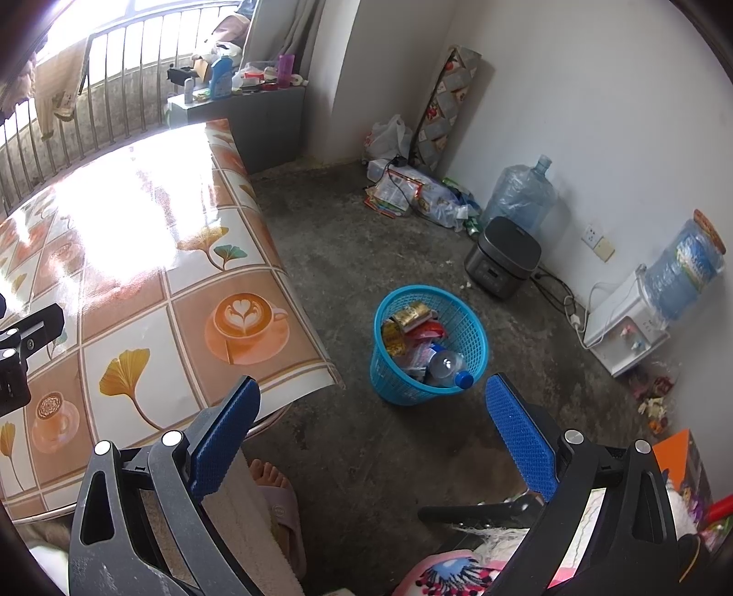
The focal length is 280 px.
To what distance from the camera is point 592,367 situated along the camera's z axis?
36.19 inches

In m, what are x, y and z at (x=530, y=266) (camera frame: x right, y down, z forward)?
(0.531, -0.118, 0.856)

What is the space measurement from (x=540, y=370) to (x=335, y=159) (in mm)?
1327

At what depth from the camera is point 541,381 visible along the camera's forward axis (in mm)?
817

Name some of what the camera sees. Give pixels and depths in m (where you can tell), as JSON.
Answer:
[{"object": "blue cap", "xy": [463, 380], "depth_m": 0.449}, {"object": "blue mesh trash basket", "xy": [471, 334]}, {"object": "white dispenser", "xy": [623, 326]}, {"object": "cluttered grey cabinet", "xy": [257, 115], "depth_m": 0.911}, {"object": "black rice cooker", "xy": [501, 256], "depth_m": 0.859}]

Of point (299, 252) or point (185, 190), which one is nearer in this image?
point (185, 190)

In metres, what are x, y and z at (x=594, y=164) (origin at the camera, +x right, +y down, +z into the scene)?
(0.970, -0.606, 0.848)

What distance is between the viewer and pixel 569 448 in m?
0.059

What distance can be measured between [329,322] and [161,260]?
1.909ft

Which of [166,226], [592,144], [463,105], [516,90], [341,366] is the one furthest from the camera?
[463,105]

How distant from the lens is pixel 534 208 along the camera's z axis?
99.9 centimetres

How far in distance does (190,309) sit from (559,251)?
146.8 centimetres

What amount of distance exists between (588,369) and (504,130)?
1.174m

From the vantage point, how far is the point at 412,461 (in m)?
0.588

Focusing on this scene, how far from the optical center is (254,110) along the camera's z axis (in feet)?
2.892

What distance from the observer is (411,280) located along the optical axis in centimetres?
94.2

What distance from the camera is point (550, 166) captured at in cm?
101.6

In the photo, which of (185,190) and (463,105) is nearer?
(185,190)
